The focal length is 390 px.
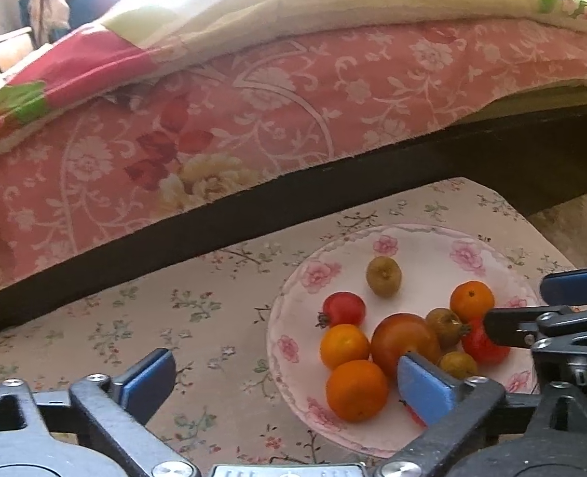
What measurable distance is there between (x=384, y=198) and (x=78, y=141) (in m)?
0.292

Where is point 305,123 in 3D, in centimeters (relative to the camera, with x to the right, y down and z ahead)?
(1.1, -10.1, 33.0)

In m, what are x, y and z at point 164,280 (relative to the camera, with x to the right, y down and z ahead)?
(-0.121, 0.038, 0.348)

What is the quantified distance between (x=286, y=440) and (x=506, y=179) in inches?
15.20

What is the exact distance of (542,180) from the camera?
44.2 centimetres

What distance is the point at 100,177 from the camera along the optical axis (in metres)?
0.305

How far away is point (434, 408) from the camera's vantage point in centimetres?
11.0

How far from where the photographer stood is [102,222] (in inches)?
12.55

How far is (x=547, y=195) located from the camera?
460mm

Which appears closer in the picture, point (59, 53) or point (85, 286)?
point (59, 53)

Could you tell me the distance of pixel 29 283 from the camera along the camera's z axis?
1.043ft

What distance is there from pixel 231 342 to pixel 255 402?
0.181ft

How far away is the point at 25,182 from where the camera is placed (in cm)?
29.2

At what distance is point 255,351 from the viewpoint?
10.79 inches

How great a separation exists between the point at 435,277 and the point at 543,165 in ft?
0.956

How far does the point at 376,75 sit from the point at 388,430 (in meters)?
0.290

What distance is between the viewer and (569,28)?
1.168ft

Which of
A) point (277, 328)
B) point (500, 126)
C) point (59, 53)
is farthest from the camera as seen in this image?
point (500, 126)

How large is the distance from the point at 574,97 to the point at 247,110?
0.428 metres

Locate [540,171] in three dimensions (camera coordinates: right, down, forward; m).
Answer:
(0.324, -0.093, 0.430)

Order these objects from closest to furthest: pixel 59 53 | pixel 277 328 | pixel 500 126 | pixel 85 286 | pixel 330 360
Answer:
1. pixel 330 360
2. pixel 277 328
3. pixel 59 53
4. pixel 85 286
5. pixel 500 126

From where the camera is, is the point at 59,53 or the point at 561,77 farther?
the point at 561,77

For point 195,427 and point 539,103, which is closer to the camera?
point 195,427
